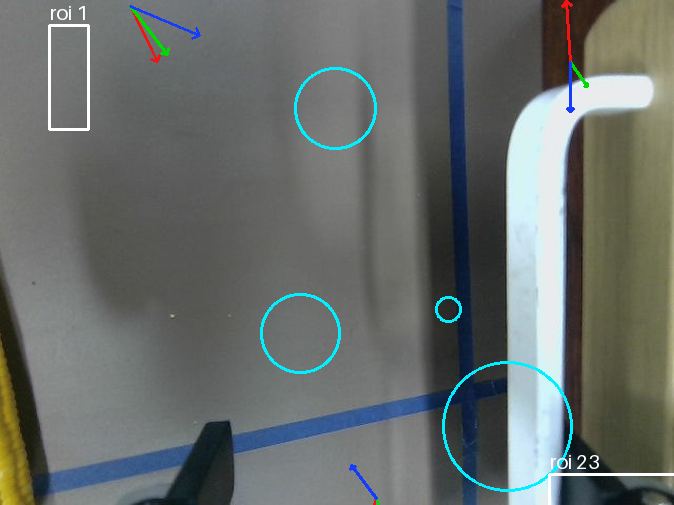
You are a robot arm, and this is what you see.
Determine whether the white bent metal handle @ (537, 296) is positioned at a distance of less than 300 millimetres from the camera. yes
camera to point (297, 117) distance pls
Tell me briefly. 241 millimetres, roughly.
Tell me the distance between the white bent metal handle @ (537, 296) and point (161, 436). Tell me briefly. Approximately 189 millimetres.
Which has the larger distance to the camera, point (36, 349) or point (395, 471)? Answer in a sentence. That would be point (395, 471).
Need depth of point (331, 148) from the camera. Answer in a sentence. The camera is 248 millimetres from point (331, 148).
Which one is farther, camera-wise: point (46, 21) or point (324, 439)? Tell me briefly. Looks like point (324, 439).
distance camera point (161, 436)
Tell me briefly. 234 millimetres, roughly.
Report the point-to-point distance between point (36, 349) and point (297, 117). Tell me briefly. 159 millimetres or so.
